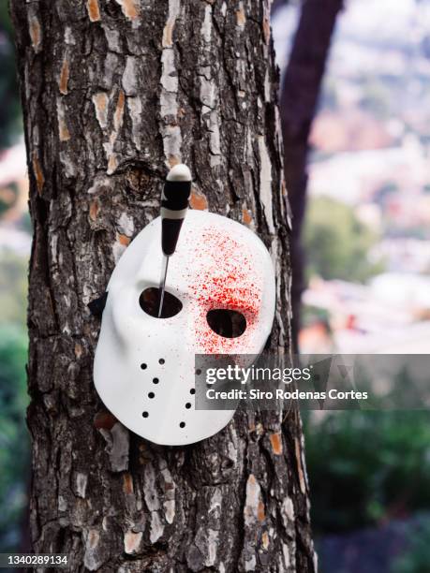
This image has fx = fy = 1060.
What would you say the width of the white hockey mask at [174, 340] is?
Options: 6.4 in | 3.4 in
6.4 in
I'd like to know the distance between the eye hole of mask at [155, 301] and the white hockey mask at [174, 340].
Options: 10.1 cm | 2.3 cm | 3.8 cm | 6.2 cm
6.2 cm
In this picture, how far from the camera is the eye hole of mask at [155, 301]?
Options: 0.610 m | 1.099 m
1.099 m
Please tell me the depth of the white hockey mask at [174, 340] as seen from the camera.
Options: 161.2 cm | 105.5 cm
105.5 cm
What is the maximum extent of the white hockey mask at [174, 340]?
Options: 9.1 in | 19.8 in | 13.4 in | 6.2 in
9.1 in
